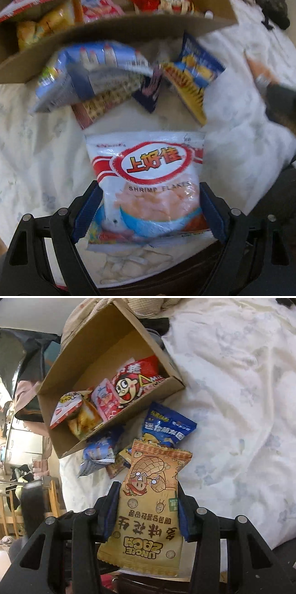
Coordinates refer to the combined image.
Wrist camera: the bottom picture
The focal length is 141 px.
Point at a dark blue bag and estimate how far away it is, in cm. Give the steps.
Pixel: (168, 428)
Edges: (144, 419), (186, 436)
Size in the image = sqrt((186 - 144)^2 + (436 - 419)^2) = 45 px
Physical size: about 6.3 cm
Distance = focal length * physical size / size in the image = 141 * 6.3 / 45 = 19.7 cm
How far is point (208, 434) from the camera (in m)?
0.178
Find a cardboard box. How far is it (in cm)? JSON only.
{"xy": [115, 349], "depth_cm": 24.6}
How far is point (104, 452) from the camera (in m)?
0.214
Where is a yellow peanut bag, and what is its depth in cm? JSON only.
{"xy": [149, 526], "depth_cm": 8.8}
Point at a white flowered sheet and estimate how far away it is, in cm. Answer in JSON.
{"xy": [254, 412], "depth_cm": 13.6}
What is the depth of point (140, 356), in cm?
22.9
